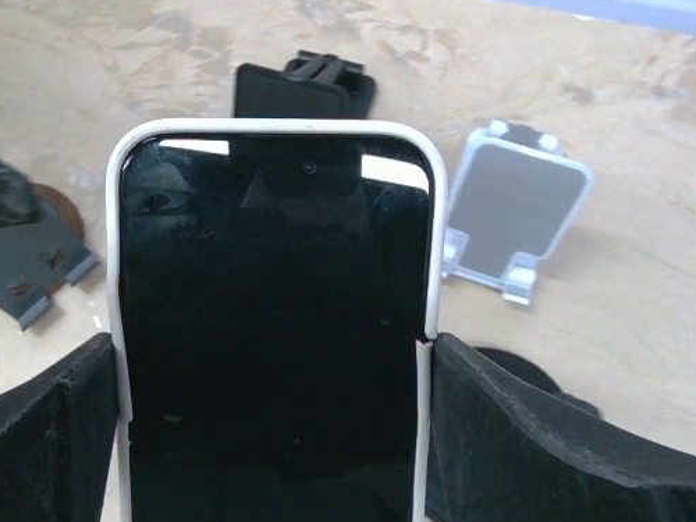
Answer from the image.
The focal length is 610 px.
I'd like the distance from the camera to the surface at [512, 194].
13.8 inches

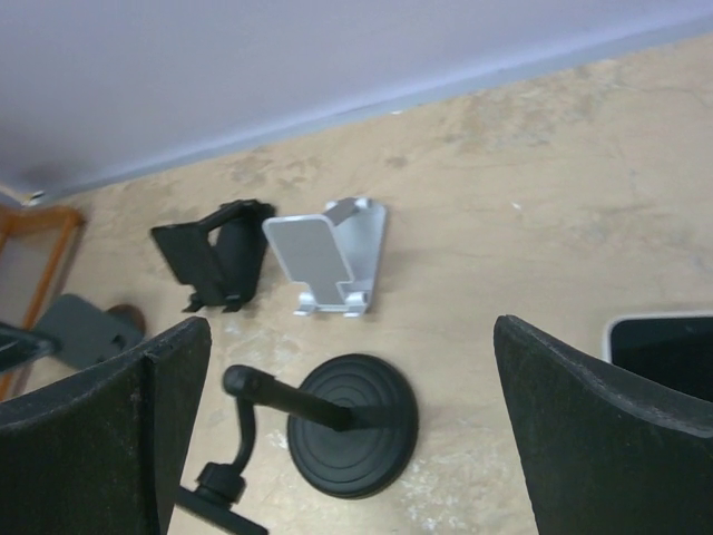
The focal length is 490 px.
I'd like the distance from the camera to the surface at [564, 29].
18.0 inches

